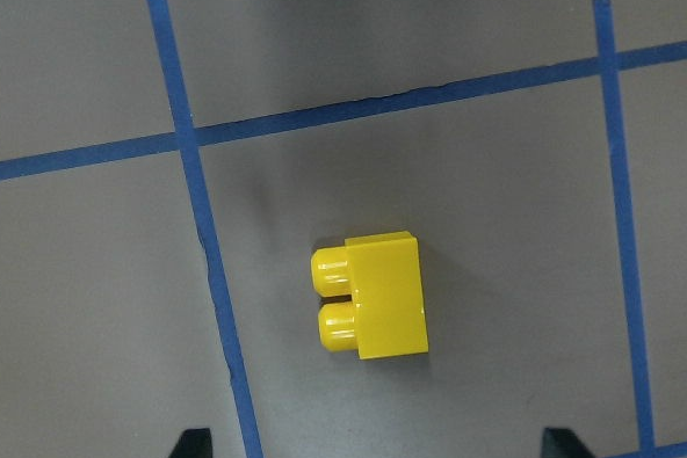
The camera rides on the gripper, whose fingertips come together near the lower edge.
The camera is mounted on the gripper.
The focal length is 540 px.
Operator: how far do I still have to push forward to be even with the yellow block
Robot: approximately 4.9 inches
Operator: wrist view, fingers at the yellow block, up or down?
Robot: up
